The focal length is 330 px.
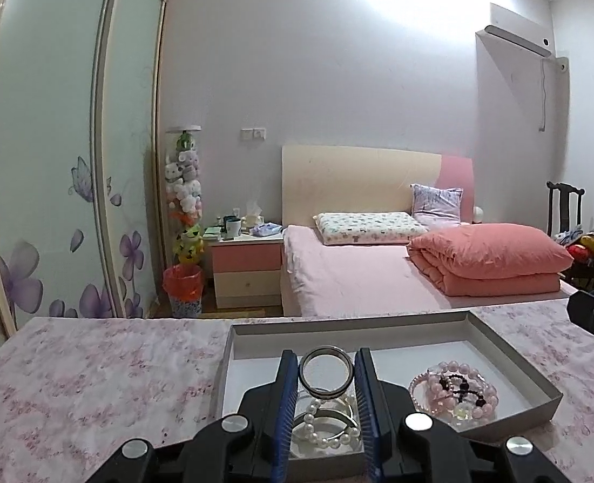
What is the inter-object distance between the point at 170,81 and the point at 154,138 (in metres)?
0.422

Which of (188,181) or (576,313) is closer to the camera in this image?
(576,313)

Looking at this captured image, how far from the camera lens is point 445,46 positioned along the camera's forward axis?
84.85 inches

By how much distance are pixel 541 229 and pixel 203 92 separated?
10.402 feet

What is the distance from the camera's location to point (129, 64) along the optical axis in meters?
1.527

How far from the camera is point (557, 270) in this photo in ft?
3.887

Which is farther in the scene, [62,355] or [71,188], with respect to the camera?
[71,188]

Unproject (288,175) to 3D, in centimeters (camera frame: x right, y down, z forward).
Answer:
(-6.4, -44.7, 224.1)

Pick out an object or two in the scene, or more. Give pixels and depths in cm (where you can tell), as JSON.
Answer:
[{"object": "pink floral cloth", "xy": [83, 411], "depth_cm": 26.1}, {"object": "bed", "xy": [371, 275], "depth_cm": 148.3}, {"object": "silver bangle", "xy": [326, 371]}, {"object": "pearl bracelet", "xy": [328, 425]}, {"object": "shallow grey box", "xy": [517, 357], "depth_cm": 30.5}]

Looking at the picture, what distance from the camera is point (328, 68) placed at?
2.150 m

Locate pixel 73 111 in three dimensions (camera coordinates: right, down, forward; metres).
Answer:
(-0.936, -0.563, 1.083)

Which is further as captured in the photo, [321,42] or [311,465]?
[321,42]

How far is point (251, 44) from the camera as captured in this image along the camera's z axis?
6.743 ft

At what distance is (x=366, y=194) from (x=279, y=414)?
231.9 cm

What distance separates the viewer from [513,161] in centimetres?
242.9

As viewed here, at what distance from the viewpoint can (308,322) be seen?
1.311 feet

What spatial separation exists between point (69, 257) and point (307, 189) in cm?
157.1

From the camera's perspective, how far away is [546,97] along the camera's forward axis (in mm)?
2309
